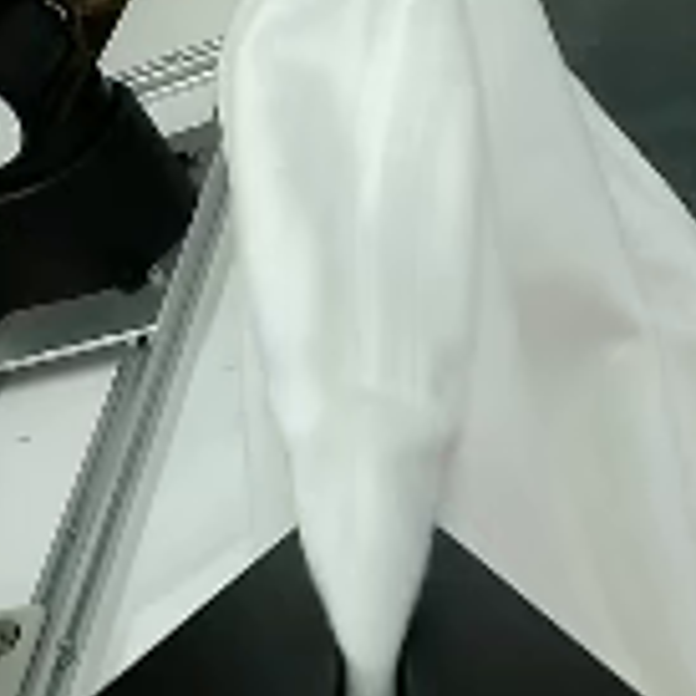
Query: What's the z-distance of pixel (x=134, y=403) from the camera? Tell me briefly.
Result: Estimated at 0.599 m.
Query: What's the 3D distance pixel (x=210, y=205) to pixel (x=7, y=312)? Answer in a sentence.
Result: They're about 0.135 m apart.
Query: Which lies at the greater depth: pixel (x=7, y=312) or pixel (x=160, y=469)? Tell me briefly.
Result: Pixel (x=7, y=312), I'd say.
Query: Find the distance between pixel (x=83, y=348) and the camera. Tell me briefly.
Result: 0.634 m from the camera.
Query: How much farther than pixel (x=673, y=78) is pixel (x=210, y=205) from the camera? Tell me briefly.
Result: 0.098 m farther.
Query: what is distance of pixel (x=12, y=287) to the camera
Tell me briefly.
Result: Roughly 0.668 m.
